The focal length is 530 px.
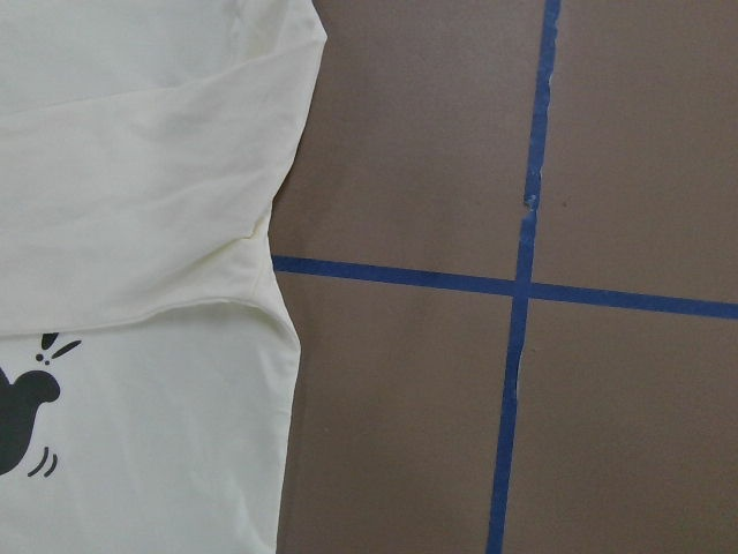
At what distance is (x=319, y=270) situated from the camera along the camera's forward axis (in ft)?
1.125

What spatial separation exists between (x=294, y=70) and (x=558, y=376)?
0.852 ft

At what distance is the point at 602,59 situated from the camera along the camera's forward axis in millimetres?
345

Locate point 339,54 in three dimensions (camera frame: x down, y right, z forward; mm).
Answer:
(-143, -20, 347)

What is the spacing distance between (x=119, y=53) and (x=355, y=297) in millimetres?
221

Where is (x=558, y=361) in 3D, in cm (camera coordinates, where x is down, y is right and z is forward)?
(5.5, 12.0, 34.1)

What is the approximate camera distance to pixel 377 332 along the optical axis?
0.341m

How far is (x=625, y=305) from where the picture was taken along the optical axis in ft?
1.120

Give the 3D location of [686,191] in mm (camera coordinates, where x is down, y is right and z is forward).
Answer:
(-54, 204, 343)

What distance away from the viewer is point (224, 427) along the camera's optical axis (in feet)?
1.098

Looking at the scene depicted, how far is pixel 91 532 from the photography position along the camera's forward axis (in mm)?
333

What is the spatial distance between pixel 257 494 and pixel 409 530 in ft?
0.324

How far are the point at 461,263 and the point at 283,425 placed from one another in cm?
15.3

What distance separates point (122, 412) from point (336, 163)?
20.7 centimetres

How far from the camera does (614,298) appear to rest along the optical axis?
341mm

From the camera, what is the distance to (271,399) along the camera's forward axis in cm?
33.5

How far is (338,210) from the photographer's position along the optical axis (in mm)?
344

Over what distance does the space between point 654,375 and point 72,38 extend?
1.430 ft
